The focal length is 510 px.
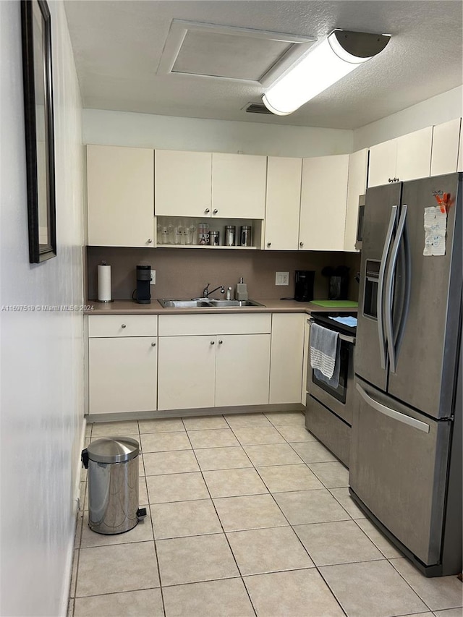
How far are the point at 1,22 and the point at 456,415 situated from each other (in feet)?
6.95

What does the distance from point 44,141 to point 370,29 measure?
185cm

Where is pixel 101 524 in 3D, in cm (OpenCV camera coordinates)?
(-65, 107, 254)

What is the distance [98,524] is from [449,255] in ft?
6.84

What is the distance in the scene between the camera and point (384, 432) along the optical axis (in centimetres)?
257

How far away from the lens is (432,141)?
10.3ft

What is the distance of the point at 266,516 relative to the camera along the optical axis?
2.73 meters

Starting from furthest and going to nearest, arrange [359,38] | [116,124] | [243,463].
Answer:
[116,124], [243,463], [359,38]

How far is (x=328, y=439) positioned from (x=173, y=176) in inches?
92.1

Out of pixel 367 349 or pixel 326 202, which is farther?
pixel 326 202

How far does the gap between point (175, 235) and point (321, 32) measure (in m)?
2.15

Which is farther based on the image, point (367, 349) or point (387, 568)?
point (367, 349)

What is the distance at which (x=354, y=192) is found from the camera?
409 cm

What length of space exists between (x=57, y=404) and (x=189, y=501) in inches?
52.5

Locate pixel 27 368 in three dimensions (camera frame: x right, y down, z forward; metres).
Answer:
(-0.46, 0.14, 1.15)

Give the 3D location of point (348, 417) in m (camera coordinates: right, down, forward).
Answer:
(0.75, 0.70, 3.28)

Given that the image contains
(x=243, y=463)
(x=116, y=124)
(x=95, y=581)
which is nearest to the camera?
(x=95, y=581)

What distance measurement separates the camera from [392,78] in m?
3.22

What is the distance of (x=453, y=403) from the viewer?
7.18 ft

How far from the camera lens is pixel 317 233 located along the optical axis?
14.2 ft

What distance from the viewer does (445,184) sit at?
2.18 m

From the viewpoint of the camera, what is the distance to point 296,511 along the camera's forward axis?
279 centimetres

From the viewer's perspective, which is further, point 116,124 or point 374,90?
point 116,124
